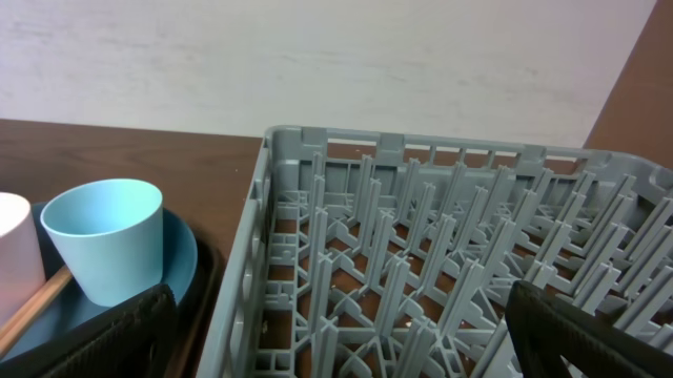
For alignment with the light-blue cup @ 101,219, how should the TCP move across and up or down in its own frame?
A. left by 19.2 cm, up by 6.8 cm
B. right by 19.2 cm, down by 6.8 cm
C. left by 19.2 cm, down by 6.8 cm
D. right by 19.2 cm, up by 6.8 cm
C
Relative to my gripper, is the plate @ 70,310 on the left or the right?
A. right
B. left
B
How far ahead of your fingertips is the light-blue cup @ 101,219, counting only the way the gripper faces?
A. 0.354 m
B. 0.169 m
B
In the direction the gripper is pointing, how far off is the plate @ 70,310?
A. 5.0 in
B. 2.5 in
A
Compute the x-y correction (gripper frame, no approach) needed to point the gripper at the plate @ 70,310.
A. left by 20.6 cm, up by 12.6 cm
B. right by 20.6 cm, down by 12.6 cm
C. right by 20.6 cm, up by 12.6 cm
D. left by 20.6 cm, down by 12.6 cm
D
